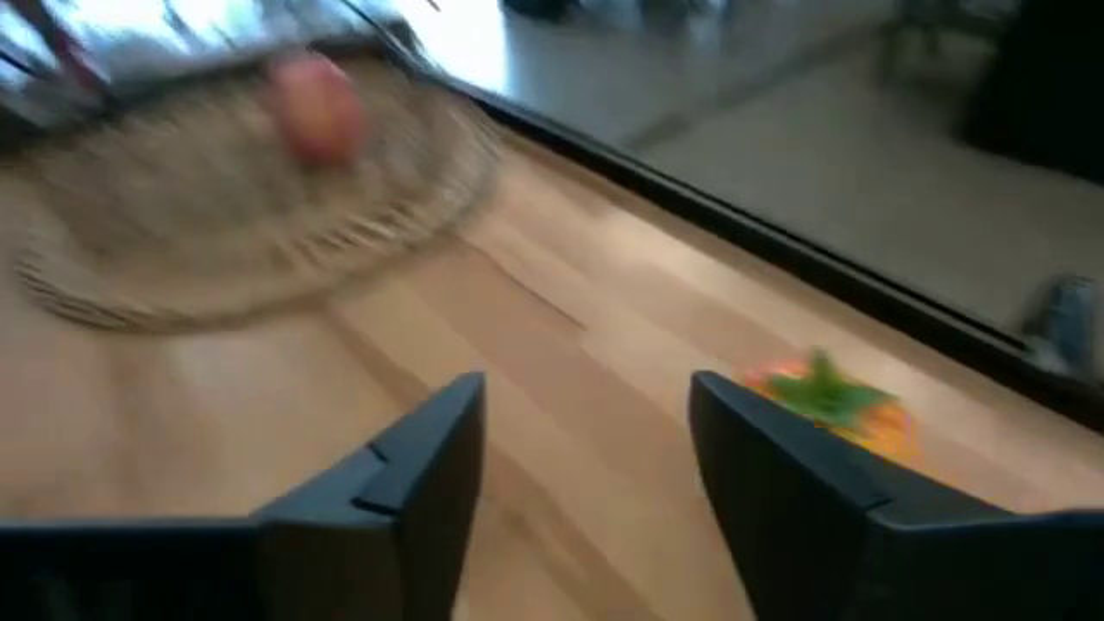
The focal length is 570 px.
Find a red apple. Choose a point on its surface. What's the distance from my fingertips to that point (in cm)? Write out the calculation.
Where the fingertips would meet: pixel (597, 410), depth ≈ 10.9 cm
Red apple: pixel (316, 102), depth ≈ 36.7 cm
Forward = object depth − fingertip depth = 36.7 − 10.9 = 25.8 cm
Right of the fingertips ≈ -15.8 cm
Down from the fingertips ≈ -15.7 cm
Total distance = √(forward² + right² + down²) = √(25.8² + (-15.8)² + (-15.7)²) = 34.1 cm
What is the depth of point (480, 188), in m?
0.364
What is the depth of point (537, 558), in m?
0.208
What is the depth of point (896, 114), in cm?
230.2
